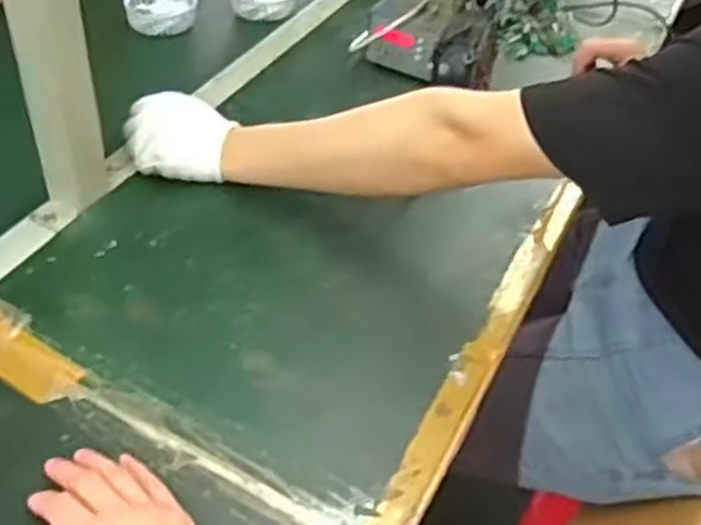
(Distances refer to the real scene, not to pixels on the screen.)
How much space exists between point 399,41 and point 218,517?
0.582m

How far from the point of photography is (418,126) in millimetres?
679

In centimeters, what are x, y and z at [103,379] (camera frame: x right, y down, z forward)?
(-19.1, 9.0, 61.3)

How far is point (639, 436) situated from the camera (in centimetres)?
83.5

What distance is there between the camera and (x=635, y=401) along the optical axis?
0.831 metres

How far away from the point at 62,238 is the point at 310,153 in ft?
0.785

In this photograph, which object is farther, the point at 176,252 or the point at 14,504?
the point at 176,252

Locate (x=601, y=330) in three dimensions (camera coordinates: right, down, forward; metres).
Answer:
(0.265, 0.071, 0.843)

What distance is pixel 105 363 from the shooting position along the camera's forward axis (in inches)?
24.64

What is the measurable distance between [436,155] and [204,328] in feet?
0.802

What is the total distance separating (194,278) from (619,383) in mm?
453

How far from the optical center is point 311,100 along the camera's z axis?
3.102 feet

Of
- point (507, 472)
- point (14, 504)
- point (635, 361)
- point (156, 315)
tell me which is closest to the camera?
point (14, 504)

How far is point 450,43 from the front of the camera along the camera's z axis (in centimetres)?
80.4

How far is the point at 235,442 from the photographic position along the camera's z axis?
1.919 feet

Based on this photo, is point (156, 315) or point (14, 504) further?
point (156, 315)

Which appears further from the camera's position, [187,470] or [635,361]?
[635,361]

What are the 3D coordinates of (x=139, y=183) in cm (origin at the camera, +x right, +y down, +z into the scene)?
(-20.8, -7.8, 77.7)

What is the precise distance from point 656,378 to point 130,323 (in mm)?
523

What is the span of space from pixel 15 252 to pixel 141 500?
0.295 m

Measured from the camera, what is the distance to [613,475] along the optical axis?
0.859 m

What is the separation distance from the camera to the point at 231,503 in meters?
0.551

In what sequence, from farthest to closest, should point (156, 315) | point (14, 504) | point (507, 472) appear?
point (507, 472), point (156, 315), point (14, 504)
